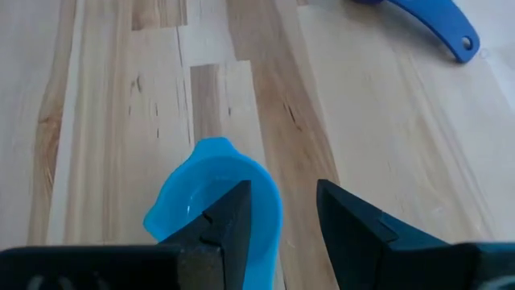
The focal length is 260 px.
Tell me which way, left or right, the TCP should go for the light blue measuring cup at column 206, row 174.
left
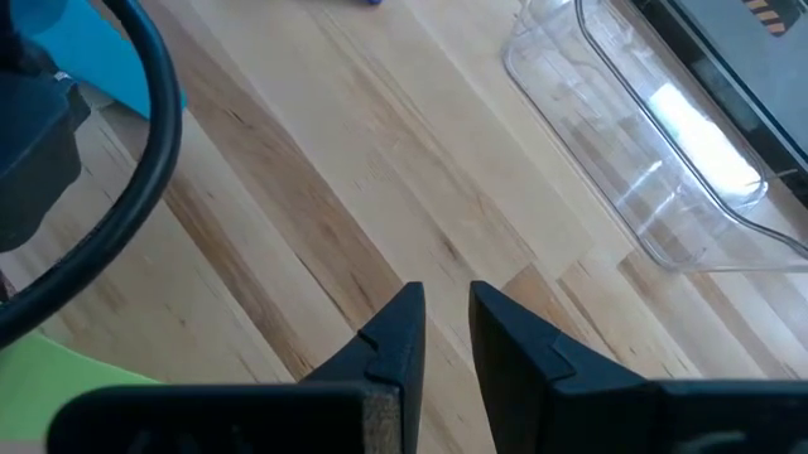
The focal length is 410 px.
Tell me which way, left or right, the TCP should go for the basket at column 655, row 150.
right
